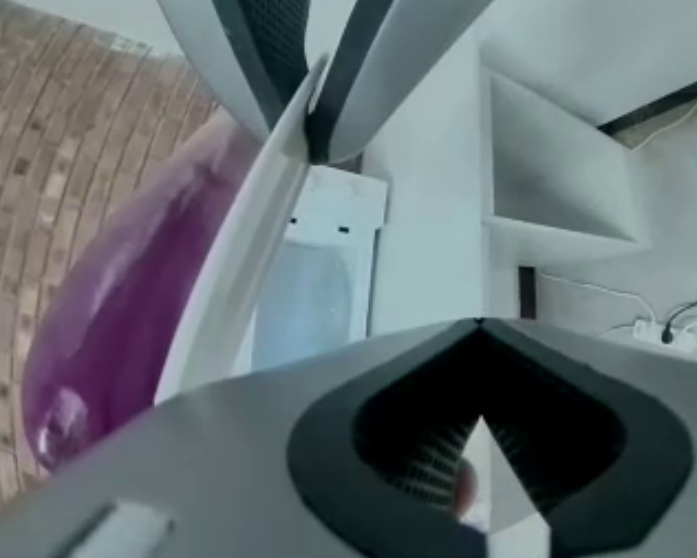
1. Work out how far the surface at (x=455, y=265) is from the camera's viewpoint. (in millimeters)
~443 millimeters
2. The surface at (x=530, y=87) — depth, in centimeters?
~61.0 centimeters
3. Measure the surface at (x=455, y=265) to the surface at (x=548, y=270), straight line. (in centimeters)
~73.2 centimeters
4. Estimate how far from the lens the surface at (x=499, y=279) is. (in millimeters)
~977 millimeters
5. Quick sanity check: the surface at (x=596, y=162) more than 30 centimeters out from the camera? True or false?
True
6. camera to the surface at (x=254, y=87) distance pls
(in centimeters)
~10.4 centimeters
